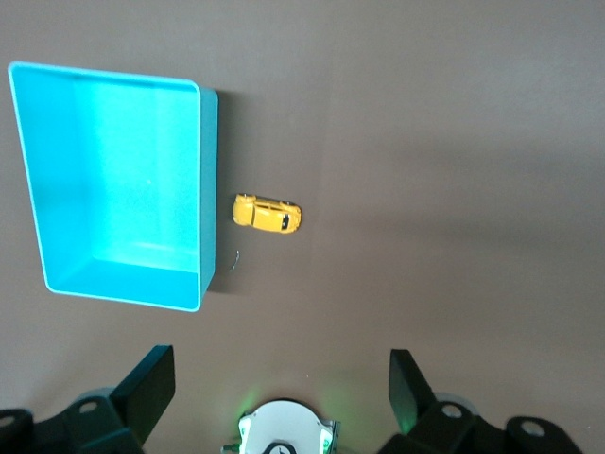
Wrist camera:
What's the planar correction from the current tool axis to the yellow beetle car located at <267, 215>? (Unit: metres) Left: 0.047 metres, up: 0.052 metres.
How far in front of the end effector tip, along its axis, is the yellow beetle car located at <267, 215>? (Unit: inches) 15.5 inches.
